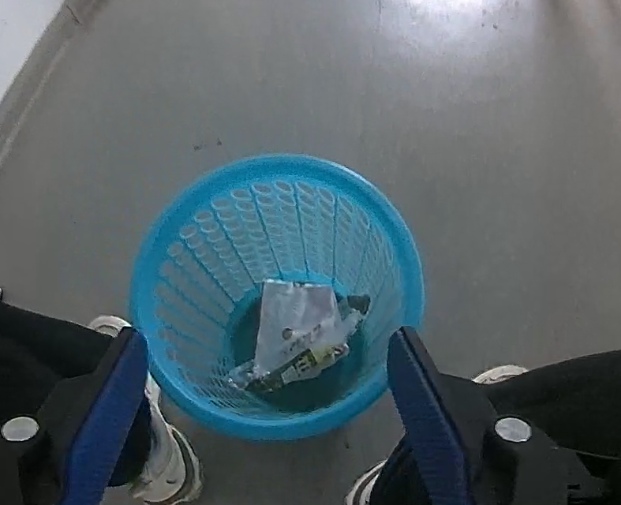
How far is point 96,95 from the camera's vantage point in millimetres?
881

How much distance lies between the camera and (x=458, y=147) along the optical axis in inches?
29.80

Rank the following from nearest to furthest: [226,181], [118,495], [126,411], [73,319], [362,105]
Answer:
[126,411] → [226,181] → [118,495] → [73,319] → [362,105]

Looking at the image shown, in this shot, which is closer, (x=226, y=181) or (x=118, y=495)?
(x=226, y=181)

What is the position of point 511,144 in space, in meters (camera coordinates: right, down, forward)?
(0.341, -0.176, 0.752)

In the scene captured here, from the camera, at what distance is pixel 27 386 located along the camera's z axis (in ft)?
1.081

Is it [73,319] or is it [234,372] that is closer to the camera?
[234,372]

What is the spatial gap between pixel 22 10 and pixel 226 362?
839 millimetres

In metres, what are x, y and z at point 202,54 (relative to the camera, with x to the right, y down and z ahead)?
(-0.213, -0.395, 0.897)

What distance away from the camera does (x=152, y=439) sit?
511 millimetres

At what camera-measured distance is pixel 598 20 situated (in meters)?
0.860

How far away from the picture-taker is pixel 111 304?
69.5 cm

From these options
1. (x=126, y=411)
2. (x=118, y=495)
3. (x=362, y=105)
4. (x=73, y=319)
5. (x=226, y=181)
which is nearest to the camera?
(x=126, y=411)

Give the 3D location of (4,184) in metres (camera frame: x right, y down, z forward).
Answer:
(-0.597, -0.127, 0.808)

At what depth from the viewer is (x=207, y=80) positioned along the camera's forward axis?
86.3 cm

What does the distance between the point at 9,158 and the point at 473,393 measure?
1003mm

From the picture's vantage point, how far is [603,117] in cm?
75.8

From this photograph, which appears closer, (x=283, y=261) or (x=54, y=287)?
(x=283, y=261)

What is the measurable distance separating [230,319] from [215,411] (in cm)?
26.9

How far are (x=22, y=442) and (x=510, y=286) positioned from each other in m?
0.676

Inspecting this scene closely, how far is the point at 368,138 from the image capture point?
0.778 m

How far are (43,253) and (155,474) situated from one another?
445 mm

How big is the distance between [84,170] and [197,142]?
0.723 feet
